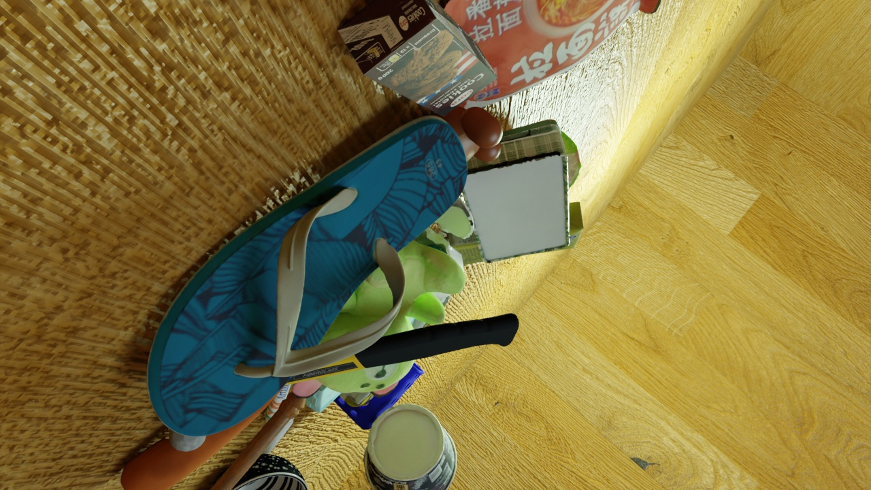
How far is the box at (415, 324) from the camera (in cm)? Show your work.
Edges: (449, 295), (354, 406)
True size ≈ 19.8 cm
Size in the image = √((449 - 354)² + (406 - 295)²) = 146 px
Focal length ≈ 620 px
Distance = focal length · true size / size in the image = 620 · 19.8 / 146 = 84.1 cm
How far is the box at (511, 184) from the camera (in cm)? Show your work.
Edges: (512, 129), (512, 257)
True size ≈ 14.6 cm
Size in the image = 257 - 129 = 128 px
Distance = focal length · true size / size in the image = 620 · 14.6 / 128 = 70.7 cm
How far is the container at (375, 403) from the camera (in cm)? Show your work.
Edges: (355, 423), (416, 363)
True size ≈ 12.6 cm
Size in the image = √((416 - 355)² + (423 - 363)²) = 86 px
Distance = focal length · true size / size in the image = 620 · 12.6 / 86 = 90.8 cm
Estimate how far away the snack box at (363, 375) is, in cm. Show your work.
Edges: (307, 405), (411, 319)
True size ≈ 16.1 cm
Size in the image = √((411 - 307)² + (405 - 319)²) = 135 px
Distance = focal length · true size / size in the image = 620 · 16.1 / 135 = 73.9 cm
